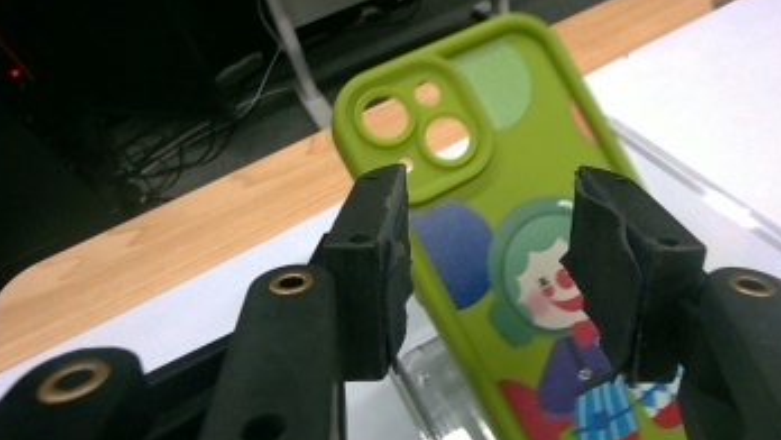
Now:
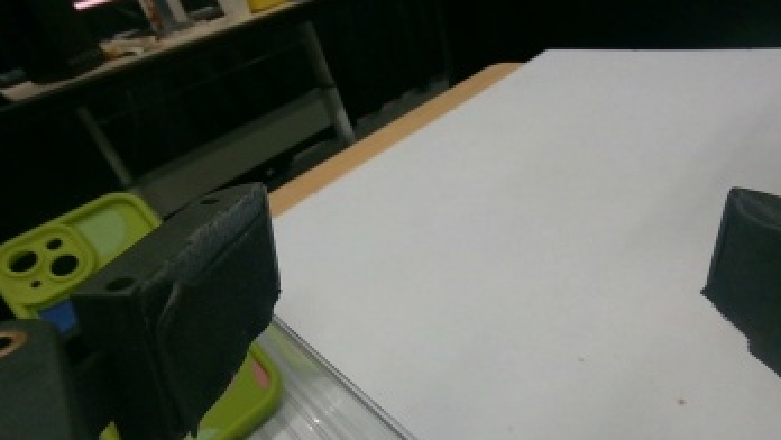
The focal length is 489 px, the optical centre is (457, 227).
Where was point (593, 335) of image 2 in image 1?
out of view
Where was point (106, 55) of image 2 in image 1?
out of view
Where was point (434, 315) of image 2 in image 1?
out of view
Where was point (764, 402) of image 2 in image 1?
out of view
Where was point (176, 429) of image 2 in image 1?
on the gripper
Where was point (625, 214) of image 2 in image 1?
out of view
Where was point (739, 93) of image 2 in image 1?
out of view
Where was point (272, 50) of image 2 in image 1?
out of view
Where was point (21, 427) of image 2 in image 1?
on the gripper
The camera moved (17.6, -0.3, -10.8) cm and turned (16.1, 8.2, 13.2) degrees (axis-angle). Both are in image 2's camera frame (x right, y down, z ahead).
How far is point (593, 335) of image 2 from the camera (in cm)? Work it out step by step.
Same point in image 1: out of view, so can't triangulate
Estimated depth ≈ 25.0 cm
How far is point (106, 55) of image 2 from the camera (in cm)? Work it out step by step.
Same point in image 1: out of view, so can't triangulate
Estimated depth ≈ 107.9 cm
